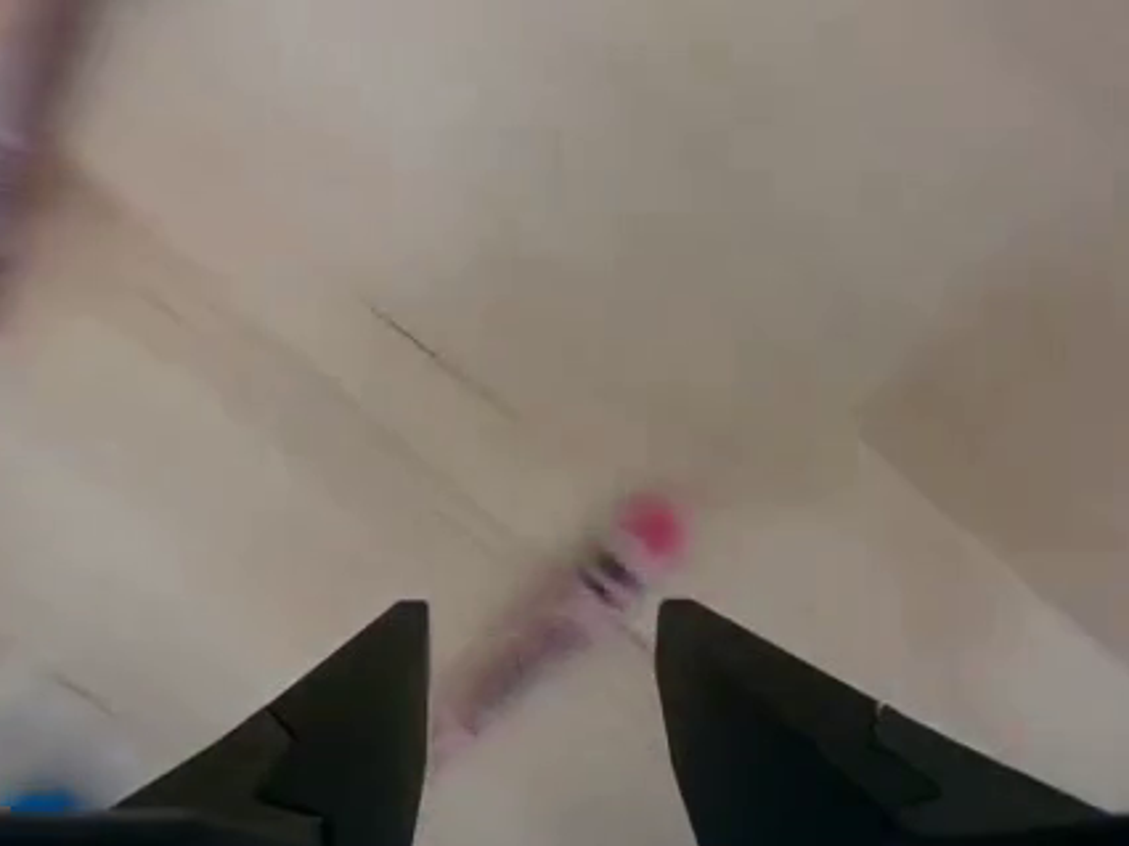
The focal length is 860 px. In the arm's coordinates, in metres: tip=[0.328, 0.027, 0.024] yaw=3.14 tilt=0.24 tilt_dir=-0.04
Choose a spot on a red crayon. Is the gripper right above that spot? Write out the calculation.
Red crayon: at (557, 632)
Going straight down, the gripper lands at: (586, 542)
Gap right in the picture ≈ -0.004 m
Gap up in the picture ≈ -0.016 m
Picture right, in the arm's axes = (cos(yaw), sin(yaw)) = (cos(3.14), sin(3.14)) = (-1.000, 0.002)
Picture up, in the arm's axes = (-sin(yaw), cos(yaw)) = (-0.002, -1.000)
Move = gap right × picture right + gap up × picture up = -0.004 × (-1.000, 0.002) + (-0.016) × (-0.002, -1.000) = (0.004, 0.016) m
New position = tip + move = (0.328, 0.027) + (0.004, 0.016) = (0.332, 0.043) m
Distance to move = √(0.004² + 0.016²) = 0.016 m
Lined up (within 0.02 m)? 0.016 < 0.02, so yes
